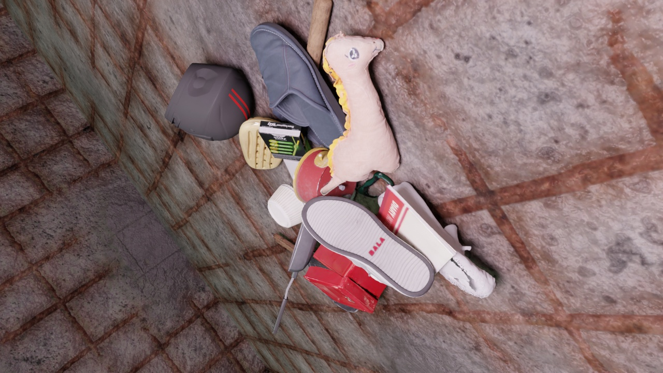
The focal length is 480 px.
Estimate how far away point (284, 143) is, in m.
0.956
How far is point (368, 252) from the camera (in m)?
0.819
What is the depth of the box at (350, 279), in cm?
110.0
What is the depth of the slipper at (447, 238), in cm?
82.3
